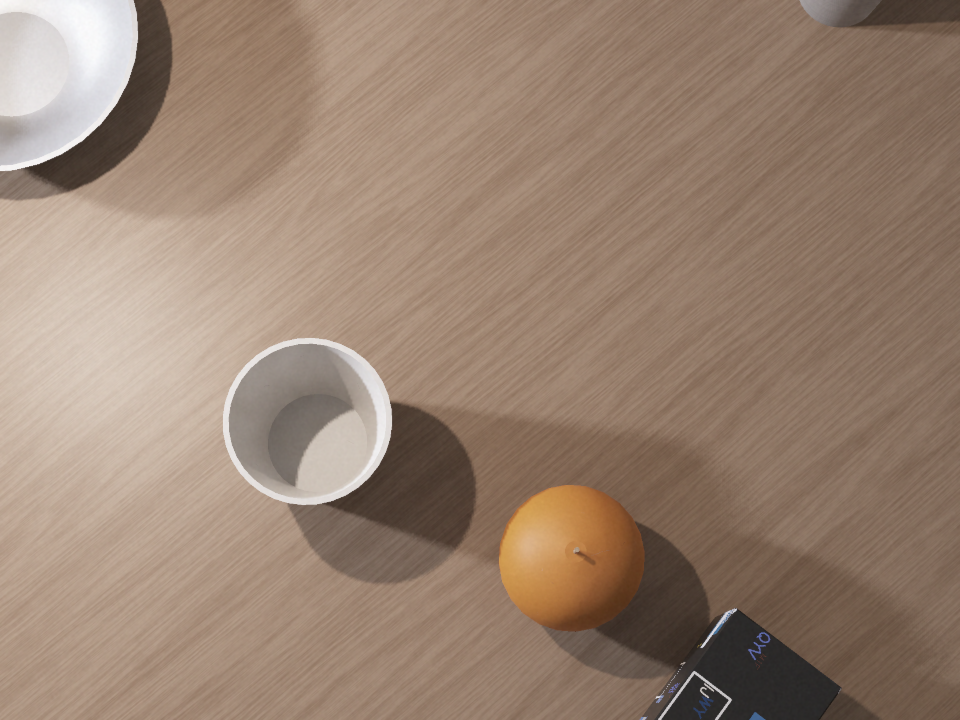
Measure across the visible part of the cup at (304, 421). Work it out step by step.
True span ≈ 8.6 cm
Opposite edges: (223, 421), (391, 421)
Span in pixels = 391 − 223 = 168 px
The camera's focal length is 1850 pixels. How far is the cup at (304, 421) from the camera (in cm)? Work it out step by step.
Depth = focal length × true span / span in pixels = 1850 × 8.6 / 168 = 94.7 cm
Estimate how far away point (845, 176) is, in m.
1.054
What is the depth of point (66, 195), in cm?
104.5
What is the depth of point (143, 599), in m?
1.000
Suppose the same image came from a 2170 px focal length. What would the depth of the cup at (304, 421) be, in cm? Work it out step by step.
Depth = focal length × true span / span in pixels = 2170 × 8.6 / 168 = 111.1 cm
